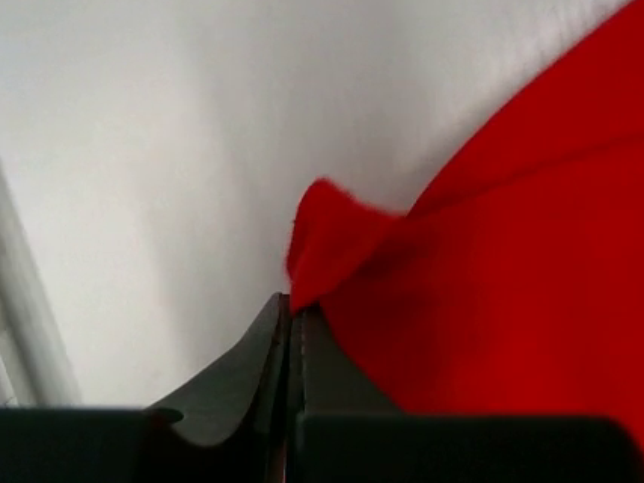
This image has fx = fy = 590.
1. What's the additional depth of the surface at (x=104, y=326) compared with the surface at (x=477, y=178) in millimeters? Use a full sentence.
Relative to the surface at (x=477, y=178), the surface at (x=104, y=326) is further back by 47mm.
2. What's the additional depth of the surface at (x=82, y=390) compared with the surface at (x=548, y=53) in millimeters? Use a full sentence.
Relative to the surface at (x=548, y=53), the surface at (x=82, y=390) is further back by 62mm.
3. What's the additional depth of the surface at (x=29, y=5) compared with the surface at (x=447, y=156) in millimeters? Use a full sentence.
Relative to the surface at (x=447, y=156), the surface at (x=29, y=5) is further back by 29mm.
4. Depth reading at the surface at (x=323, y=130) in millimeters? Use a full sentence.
The estimated depth of the surface at (x=323, y=130) from the camera is 179mm.
